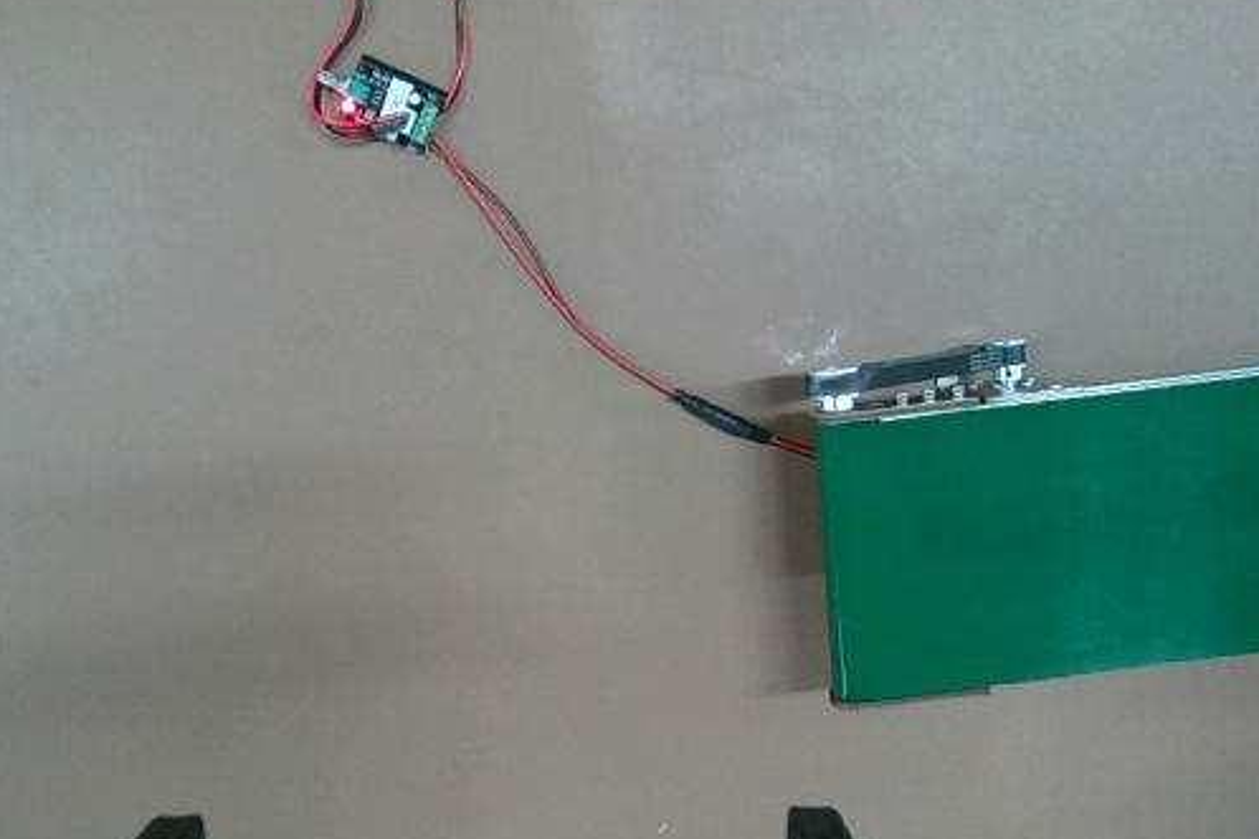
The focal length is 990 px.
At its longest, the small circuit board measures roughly 5 cm.
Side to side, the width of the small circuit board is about 3 cm.
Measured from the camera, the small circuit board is 51 cm away.
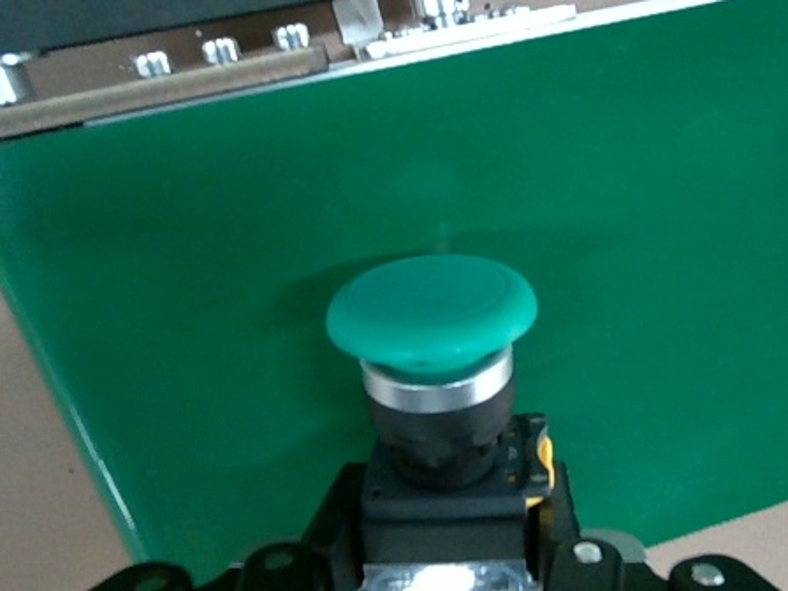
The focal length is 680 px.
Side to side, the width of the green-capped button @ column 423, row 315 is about 4 cm.
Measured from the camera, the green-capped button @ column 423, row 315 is 12 cm away.
